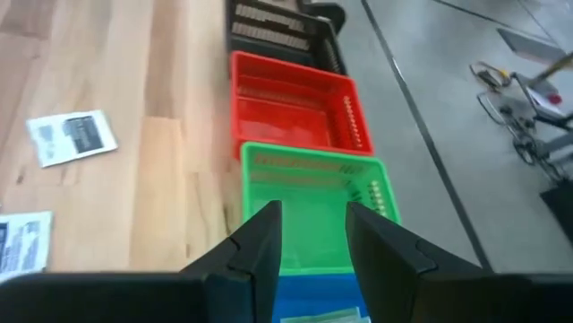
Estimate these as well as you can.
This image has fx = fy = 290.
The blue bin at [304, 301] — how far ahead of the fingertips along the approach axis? 0.106 metres
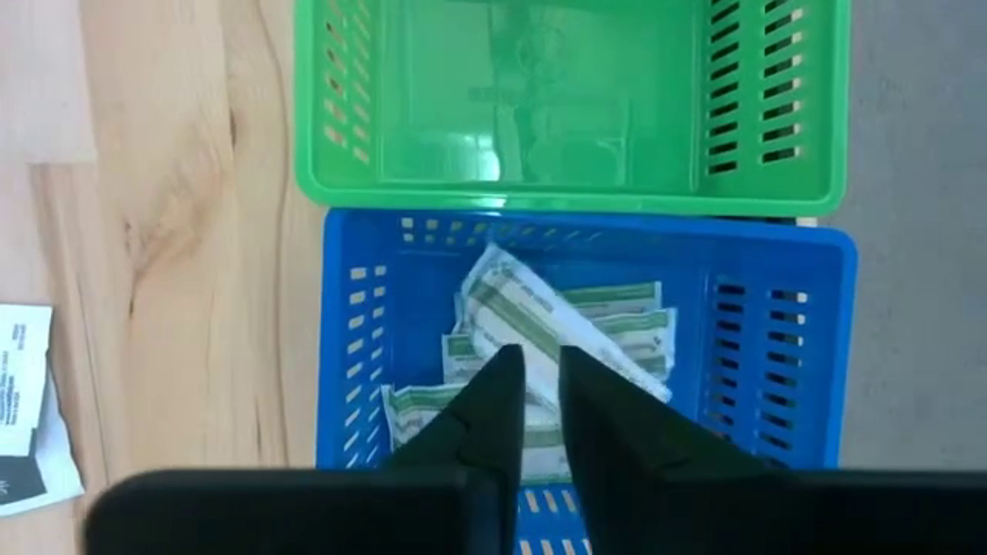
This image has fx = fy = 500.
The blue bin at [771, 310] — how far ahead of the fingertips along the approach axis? 0.061 metres
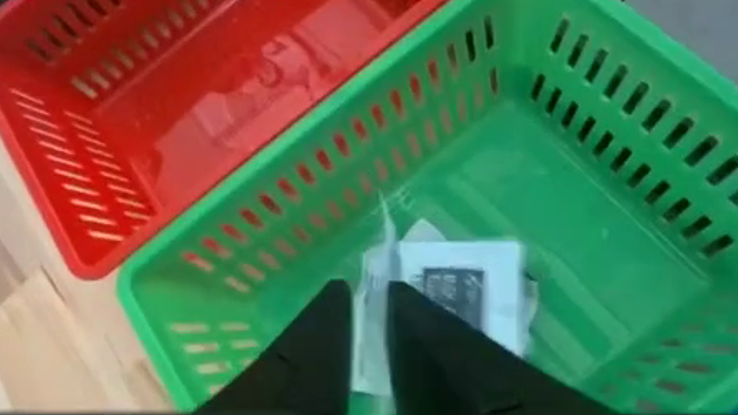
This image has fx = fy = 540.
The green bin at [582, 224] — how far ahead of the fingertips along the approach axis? 0.065 metres
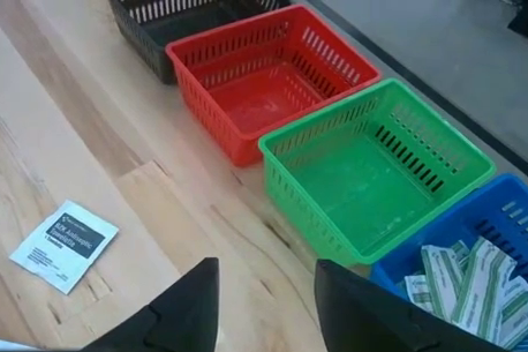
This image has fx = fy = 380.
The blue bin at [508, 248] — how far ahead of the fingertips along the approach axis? 0.172 metres
